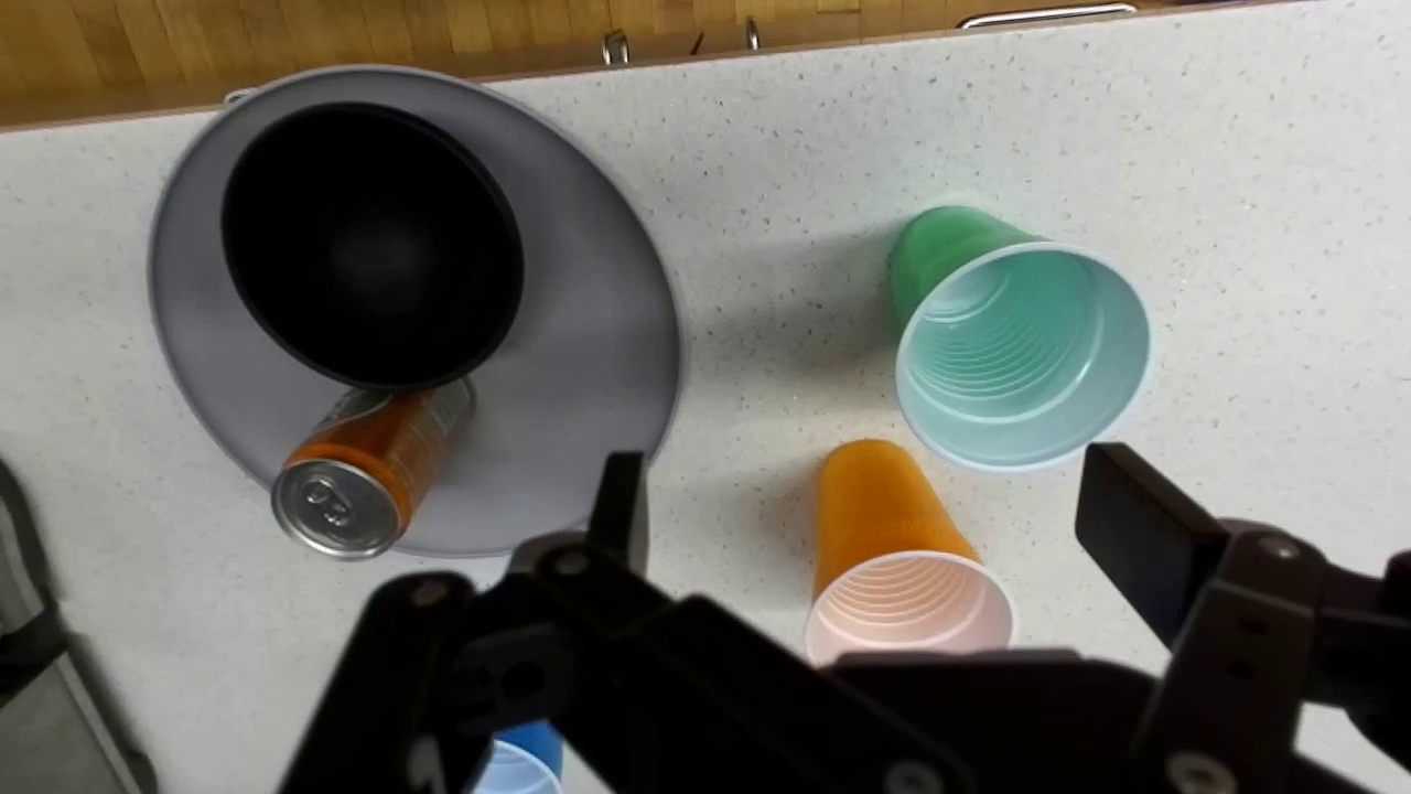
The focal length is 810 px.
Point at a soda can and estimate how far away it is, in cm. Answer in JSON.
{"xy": [349, 489], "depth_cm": 34.5}
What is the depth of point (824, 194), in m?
0.39
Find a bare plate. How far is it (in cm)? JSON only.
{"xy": [575, 382], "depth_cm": 42.7}
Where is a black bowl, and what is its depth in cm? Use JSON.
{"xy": [369, 235], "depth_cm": 37.8}
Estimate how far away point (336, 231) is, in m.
0.37
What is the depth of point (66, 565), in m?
0.50
